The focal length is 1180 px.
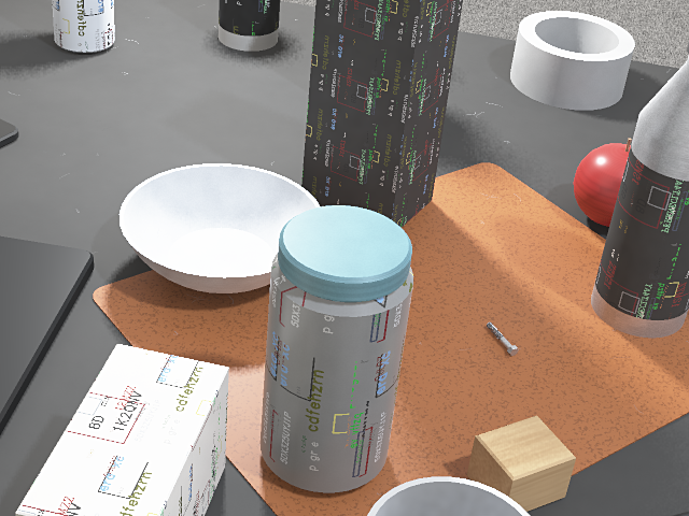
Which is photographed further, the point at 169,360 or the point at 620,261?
the point at 620,261

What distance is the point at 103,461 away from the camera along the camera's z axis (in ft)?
1.80

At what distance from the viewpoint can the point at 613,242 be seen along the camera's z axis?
766 millimetres

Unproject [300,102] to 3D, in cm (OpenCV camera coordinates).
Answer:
(-3.7, -13.3, 100.8)

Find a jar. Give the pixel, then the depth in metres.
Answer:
(334, 346), 0.576 metres

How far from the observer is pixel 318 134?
83.8 centimetres

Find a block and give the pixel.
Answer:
(522, 462)

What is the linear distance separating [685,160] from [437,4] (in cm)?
18.9

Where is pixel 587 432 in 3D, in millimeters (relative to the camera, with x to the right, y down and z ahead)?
(144, 104, 701)

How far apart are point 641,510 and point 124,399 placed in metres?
0.29

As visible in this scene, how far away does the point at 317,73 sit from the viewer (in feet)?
2.67

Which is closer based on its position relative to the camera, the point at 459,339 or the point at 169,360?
the point at 169,360

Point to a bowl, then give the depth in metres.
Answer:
(212, 224), 0.834 metres

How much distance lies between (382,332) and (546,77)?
0.52 meters

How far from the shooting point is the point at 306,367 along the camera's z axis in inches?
23.14

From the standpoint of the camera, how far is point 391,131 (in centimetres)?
80.2

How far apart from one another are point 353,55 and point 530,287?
20.0 cm

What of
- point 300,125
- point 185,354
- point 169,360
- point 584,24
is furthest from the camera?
point 584,24

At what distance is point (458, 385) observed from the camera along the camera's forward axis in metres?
0.72

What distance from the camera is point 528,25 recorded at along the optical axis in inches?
41.87
